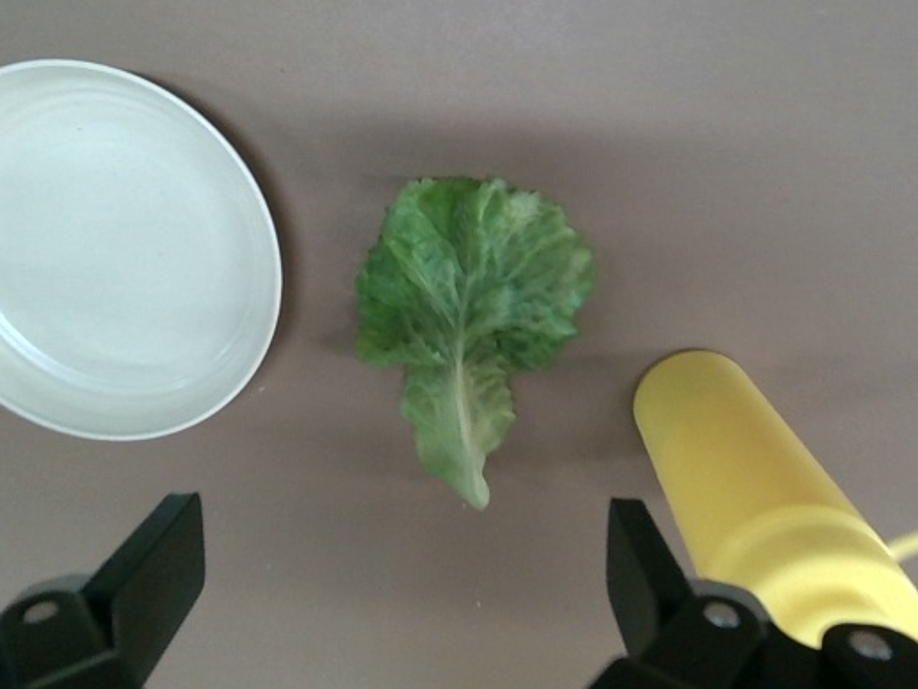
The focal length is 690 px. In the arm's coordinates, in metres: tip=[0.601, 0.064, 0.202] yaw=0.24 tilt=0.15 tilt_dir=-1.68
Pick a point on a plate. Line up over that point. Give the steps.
Plate: at (88, 248)
Going straight down, the gripper lands at: (451, 288)
Error right in the image ~ -0.192 m
Error up in the image ~ 0.019 m
Image right, in the arm's axes = (cos(yaw), sin(yaw)) = (cos(0.24), sin(0.24)) = (0.971, 0.238)
Image up, in the arm's axes = (-sin(yaw), cos(yaw)) = (-0.238, 0.971)
Move = error right * image right + error up * image up = -0.192 * (0.971, 0.238) + 0.019 * (-0.238, 0.971) = (-0.191, -0.027) m
New position = tip + move = (0.601, 0.064) + (-0.191, -0.027) = (0.410, 0.037) m
Length of the move = sqrt((-0.191)**2 + (-0.027)**2) = 0.193 m
Lined up to begin with (within 0.02 m)? 0.193 >= 0.02, so no
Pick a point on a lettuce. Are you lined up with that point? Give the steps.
Lettuce: at (475, 278)
Going straight down, the gripper lands at: (451, 288)
Error right in the image ~ 0.012 m
Error up in the image ~ 0.004 m
Image right, in the arm's axes = (cos(yaw), sin(yaw)) = (cos(0.24), sin(0.24)) = (0.971, 0.238)
Image up, in the arm's axes = (-sin(yaw), cos(yaw)) = (-0.238, 0.971)
Move = error right * image right + error up * image up = 0.012 * (0.971, 0.238) + 0.004 * (-0.238, 0.971) = (0.011, 0.007) m
New position = tip + move = (0.601, 0.064) + (0.011, 0.007) = (0.612, 0.071) m
Length of the move = sqrt(0.011**2 + 0.007**2) = 0.013 m
Lined up (within 0.02 m)? 0.013 < 0.02, so yes
